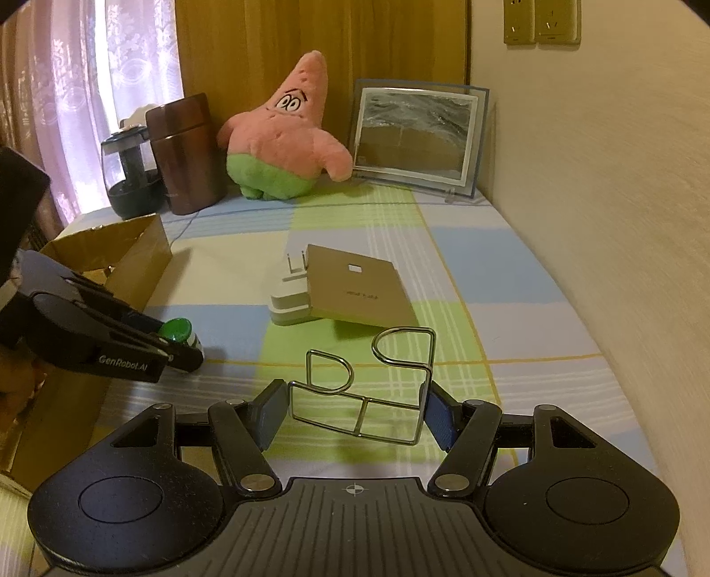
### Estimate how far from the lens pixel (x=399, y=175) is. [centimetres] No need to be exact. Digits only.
49

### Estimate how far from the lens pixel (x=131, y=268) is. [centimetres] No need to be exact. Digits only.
28

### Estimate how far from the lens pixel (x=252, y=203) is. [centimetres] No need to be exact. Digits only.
49

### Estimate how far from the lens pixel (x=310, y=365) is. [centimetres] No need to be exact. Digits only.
24

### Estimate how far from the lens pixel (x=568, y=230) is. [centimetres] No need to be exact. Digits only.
28

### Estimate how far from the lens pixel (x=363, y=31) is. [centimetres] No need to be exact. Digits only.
41

